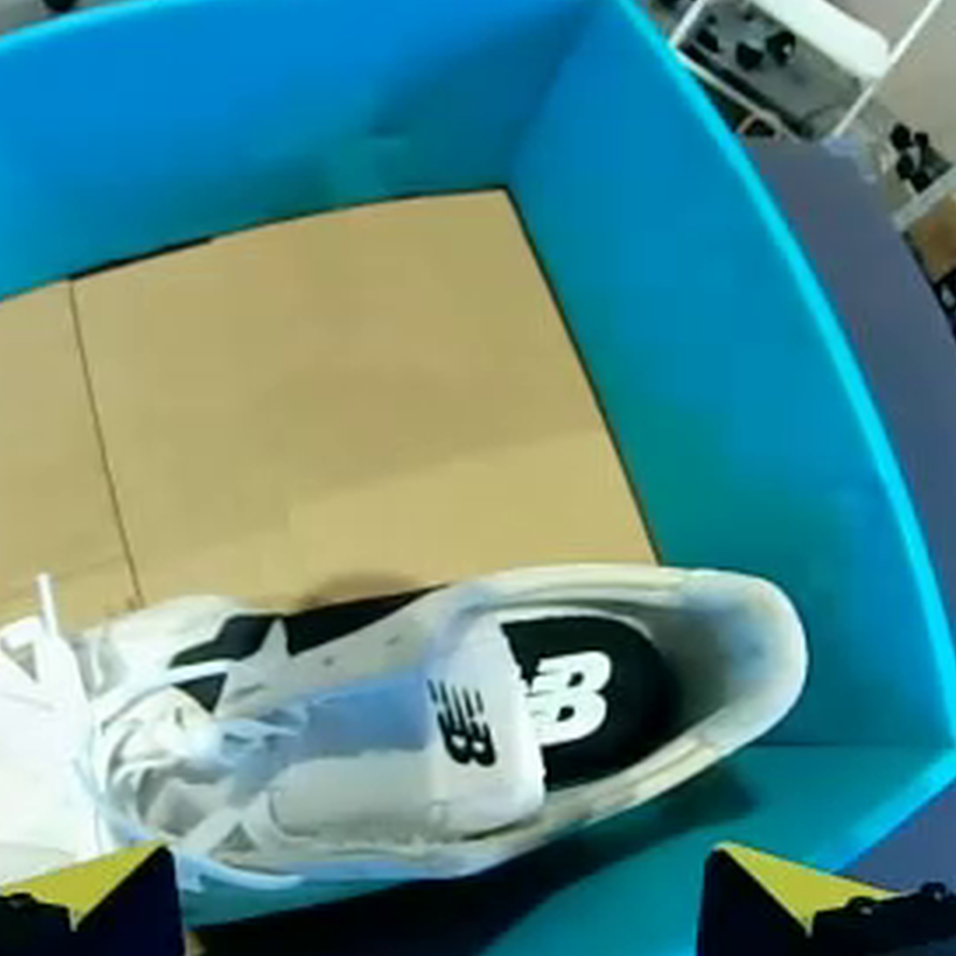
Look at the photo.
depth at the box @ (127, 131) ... 21 cm
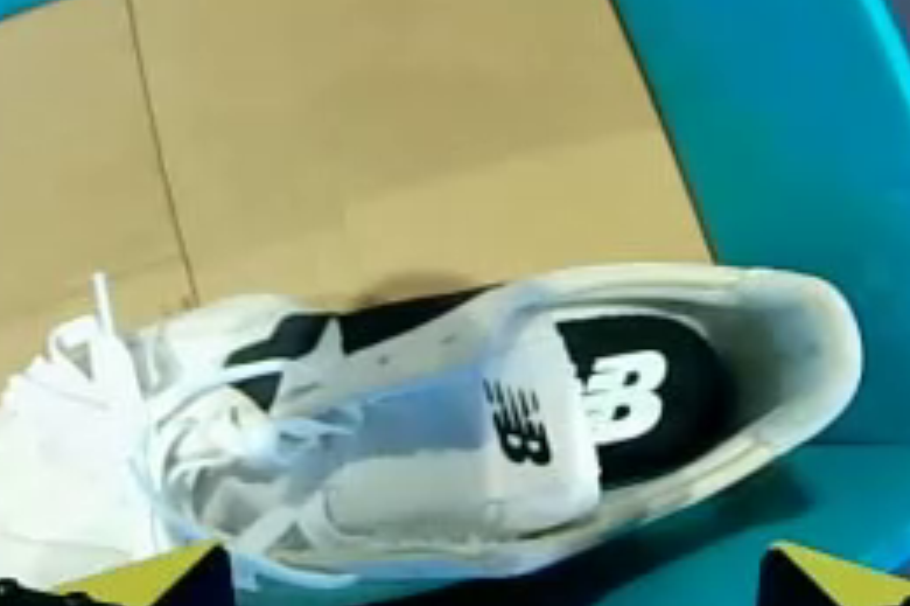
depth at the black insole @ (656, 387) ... 25 cm
